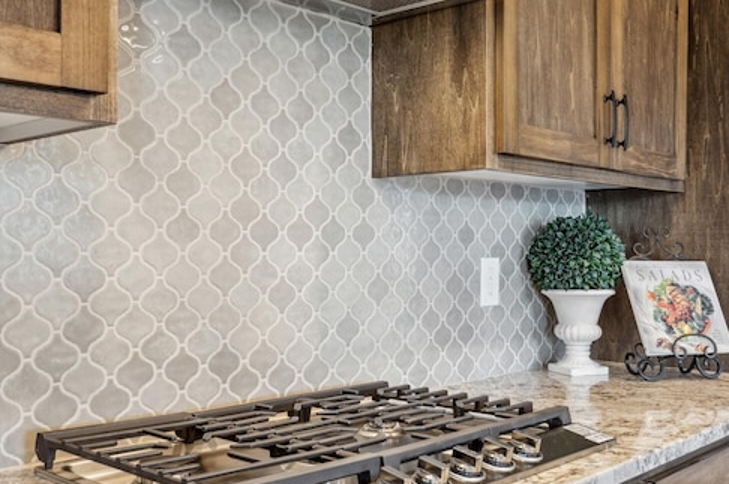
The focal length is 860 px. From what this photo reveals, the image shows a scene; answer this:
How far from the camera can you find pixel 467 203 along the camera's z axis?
7.41ft

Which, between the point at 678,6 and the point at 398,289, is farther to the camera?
the point at 678,6

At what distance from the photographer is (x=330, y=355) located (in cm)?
189

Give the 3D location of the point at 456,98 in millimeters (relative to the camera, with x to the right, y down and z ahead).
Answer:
(197, -307, 1836)

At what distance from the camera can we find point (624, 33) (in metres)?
2.19

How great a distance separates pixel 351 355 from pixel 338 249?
0.80 feet

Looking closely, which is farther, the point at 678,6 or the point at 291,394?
the point at 678,6

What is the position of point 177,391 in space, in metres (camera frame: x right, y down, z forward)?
(-0.35, 0.28, 1.59)

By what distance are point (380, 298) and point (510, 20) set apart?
69cm

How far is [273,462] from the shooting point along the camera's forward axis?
119cm

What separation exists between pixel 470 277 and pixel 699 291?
0.69 meters

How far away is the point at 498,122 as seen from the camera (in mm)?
1811

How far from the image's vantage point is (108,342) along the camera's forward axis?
4.86ft

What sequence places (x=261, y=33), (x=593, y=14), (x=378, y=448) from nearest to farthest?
(x=378, y=448) → (x=261, y=33) → (x=593, y=14)

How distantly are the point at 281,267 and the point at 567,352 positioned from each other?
988mm

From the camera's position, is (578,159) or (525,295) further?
(525,295)

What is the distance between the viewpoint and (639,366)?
7.55 feet

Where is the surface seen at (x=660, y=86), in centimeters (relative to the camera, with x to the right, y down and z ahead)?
(80, -42, 234)

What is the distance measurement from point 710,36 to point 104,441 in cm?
205

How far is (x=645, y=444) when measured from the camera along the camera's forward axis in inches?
59.7

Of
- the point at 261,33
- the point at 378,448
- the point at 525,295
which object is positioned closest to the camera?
the point at 378,448

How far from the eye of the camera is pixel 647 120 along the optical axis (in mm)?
2288

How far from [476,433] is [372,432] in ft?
0.62
